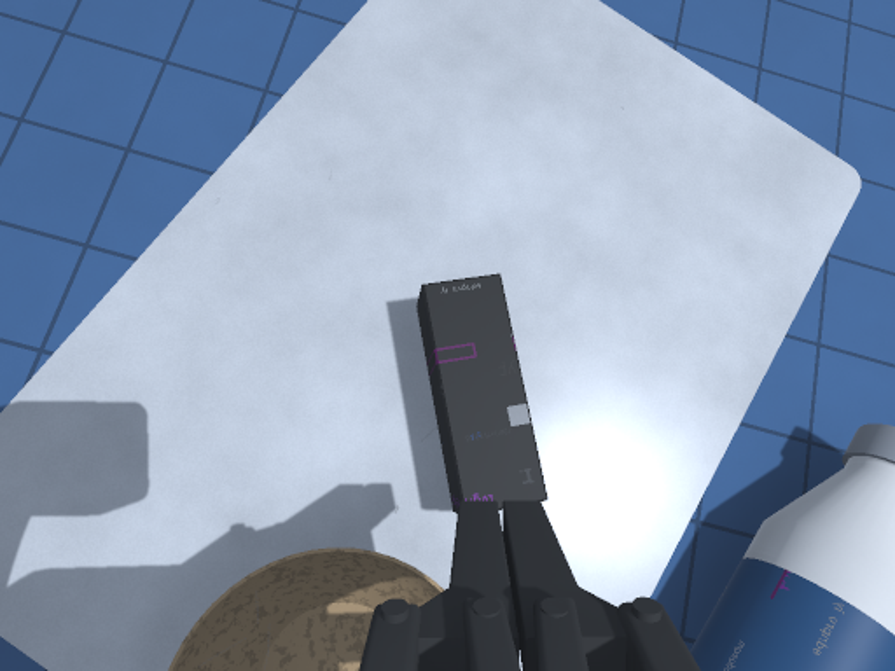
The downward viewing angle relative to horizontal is 75°.
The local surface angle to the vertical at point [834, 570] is 51°.
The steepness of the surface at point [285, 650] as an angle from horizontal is 0°.
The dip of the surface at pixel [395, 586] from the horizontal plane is 56°.
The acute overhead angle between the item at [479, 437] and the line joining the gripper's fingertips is 80°.
